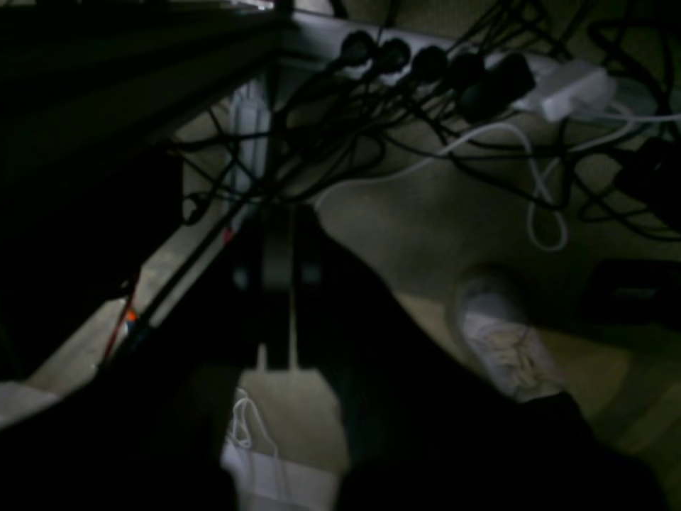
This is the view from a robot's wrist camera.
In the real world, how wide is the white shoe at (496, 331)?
10.2 centimeters.
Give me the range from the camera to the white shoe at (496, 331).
64.1 centimeters.
